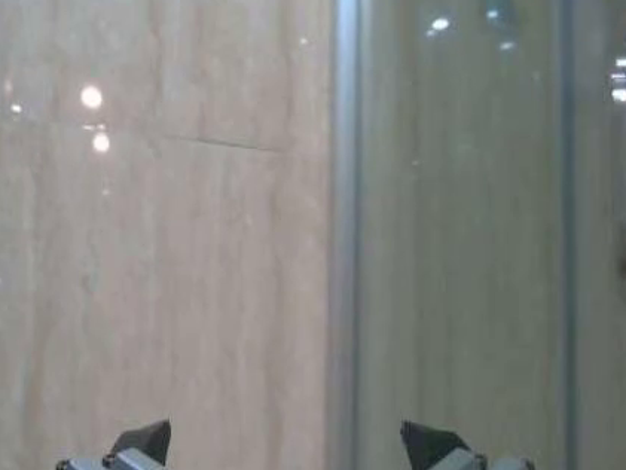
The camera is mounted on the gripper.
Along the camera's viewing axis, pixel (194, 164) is 0.697 meters out.
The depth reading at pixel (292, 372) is 0.726 meters.
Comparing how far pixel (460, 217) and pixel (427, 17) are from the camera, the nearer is pixel (460, 217).
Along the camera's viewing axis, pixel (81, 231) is 0.632 meters out.
